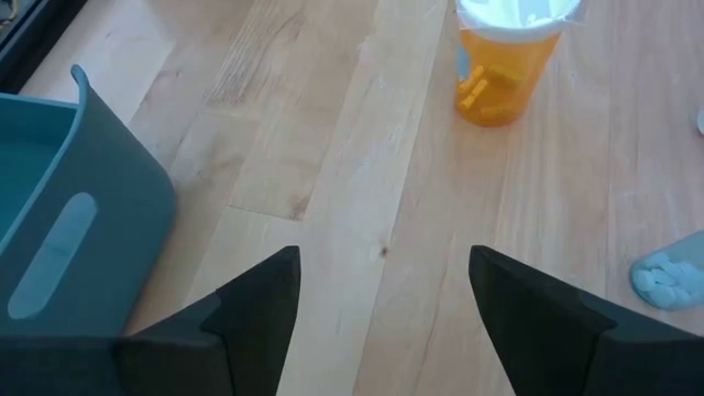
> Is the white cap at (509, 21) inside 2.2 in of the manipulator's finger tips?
No
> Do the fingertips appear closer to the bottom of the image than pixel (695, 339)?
No
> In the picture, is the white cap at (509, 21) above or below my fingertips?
Above
